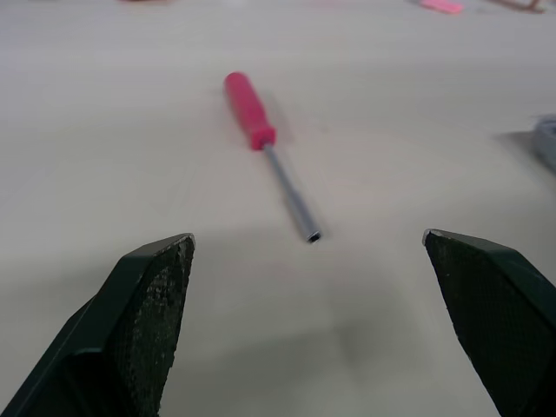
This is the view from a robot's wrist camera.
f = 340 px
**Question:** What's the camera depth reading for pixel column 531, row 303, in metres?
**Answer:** 0.062 meters

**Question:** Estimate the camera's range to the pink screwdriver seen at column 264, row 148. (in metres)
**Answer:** 0.220 meters

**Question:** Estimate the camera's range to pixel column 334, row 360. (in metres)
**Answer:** 0.123 meters

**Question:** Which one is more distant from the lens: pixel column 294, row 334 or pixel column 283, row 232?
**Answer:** Pixel column 283, row 232

